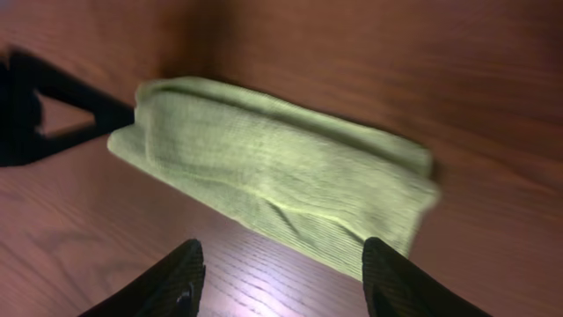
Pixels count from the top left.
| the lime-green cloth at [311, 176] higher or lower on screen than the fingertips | Higher |
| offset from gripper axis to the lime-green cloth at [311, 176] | Right by 28 millimeters; down by 49 millimeters |
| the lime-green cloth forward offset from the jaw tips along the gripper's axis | 152 millimeters |
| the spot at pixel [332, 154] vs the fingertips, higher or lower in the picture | Higher |
